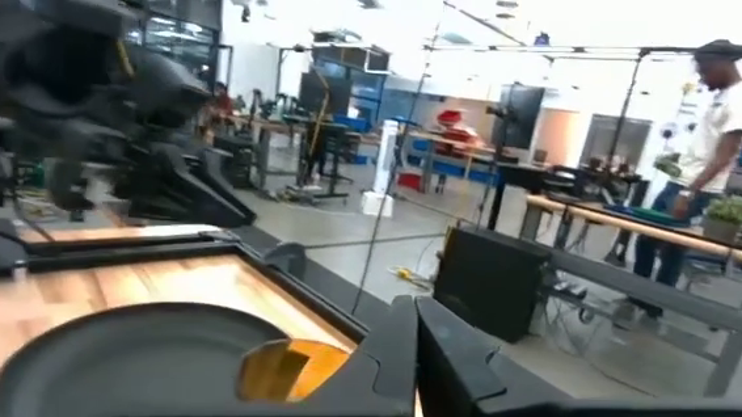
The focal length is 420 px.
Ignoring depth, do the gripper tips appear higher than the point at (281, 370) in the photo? yes
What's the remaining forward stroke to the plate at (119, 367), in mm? 250 millimetres
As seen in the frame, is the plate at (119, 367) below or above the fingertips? below
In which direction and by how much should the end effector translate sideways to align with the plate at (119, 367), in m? 0.267 metres left
